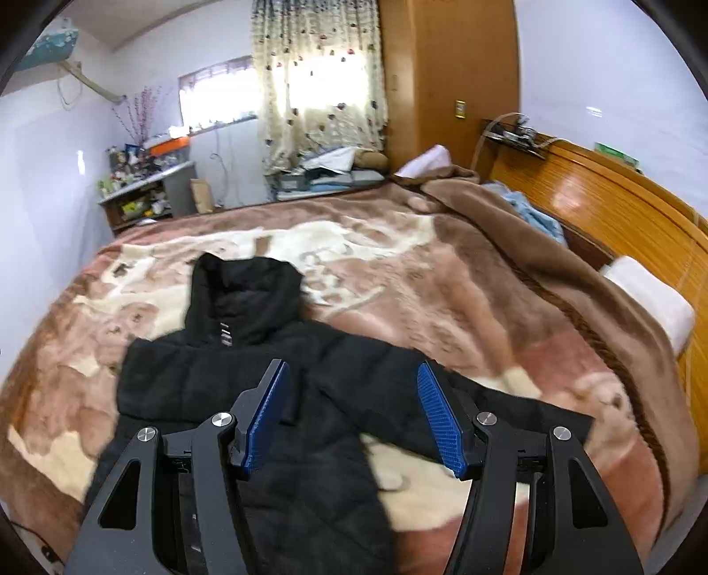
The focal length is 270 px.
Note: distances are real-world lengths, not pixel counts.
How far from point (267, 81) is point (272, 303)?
169.9cm

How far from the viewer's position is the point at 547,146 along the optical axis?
73.3cm

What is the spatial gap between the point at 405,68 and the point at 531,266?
112.4 centimetres

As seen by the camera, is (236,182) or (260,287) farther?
(236,182)

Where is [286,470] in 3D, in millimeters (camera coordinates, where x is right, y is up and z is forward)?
(-89, -236, 312)

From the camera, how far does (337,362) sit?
451mm

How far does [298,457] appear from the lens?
0.33m

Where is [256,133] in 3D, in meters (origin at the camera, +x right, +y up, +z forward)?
(-0.686, 1.188, 1.639)

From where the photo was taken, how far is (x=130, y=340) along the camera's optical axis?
53.2 centimetres

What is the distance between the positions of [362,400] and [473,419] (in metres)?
0.33

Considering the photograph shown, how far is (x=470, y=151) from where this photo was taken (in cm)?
106.1

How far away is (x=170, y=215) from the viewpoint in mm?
1539

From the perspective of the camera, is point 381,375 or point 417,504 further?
point 381,375

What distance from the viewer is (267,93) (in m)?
1.38

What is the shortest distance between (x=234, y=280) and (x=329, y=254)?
294 millimetres

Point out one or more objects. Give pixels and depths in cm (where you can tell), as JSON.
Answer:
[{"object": "white pillow", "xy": [651, 301]}, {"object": "jacket", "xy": [213, 376], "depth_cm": 40.7}, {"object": "wooden headboard", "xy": [598, 199]}]

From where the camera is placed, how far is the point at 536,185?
0.85 m

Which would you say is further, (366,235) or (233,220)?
(233,220)
